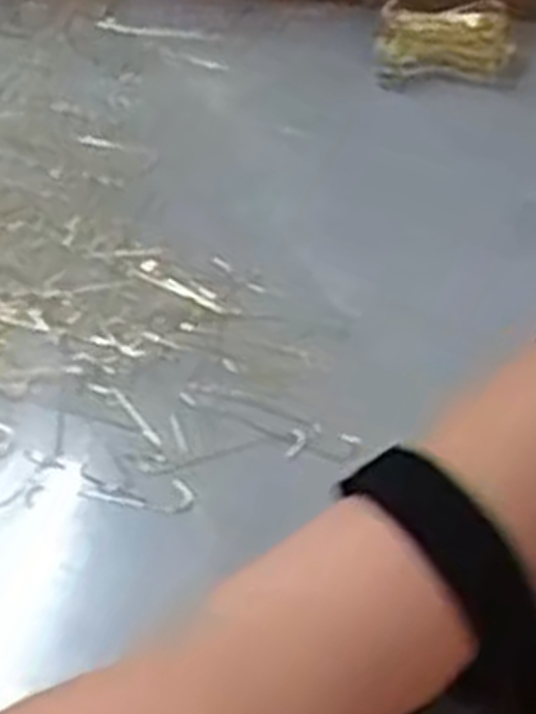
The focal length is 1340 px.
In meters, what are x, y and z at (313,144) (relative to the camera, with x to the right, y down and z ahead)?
(0.024, -0.111, 0.707)

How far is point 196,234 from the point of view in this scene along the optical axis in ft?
2.109

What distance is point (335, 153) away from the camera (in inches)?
27.65

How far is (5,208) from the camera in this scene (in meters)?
0.670

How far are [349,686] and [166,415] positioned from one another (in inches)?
8.84

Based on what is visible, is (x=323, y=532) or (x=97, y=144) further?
(x=97, y=144)

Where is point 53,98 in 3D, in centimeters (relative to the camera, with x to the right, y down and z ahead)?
(-12.2, -14.6, 75.8)

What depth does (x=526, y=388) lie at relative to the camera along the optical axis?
372mm

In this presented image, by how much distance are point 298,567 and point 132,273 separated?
0.979 ft

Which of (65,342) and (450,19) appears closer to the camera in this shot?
(65,342)

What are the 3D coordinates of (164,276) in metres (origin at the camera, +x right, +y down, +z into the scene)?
(-0.048, -0.037, 0.622)

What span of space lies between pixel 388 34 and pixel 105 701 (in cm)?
51.7

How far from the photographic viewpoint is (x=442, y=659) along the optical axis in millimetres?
347

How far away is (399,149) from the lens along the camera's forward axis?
0.707 m

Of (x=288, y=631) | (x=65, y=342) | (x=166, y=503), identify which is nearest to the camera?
(x=288, y=631)

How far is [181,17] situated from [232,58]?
0.191ft

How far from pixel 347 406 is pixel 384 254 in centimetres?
10.7

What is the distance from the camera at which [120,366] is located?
57.6cm

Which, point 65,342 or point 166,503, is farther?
point 65,342

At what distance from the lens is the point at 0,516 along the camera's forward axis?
50.4 cm

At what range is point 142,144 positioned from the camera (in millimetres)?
714

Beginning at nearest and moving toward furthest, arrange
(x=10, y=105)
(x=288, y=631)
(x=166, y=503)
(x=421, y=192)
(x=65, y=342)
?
1. (x=288, y=631)
2. (x=166, y=503)
3. (x=65, y=342)
4. (x=421, y=192)
5. (x=10, y=105)

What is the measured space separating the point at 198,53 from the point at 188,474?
1.183 ft
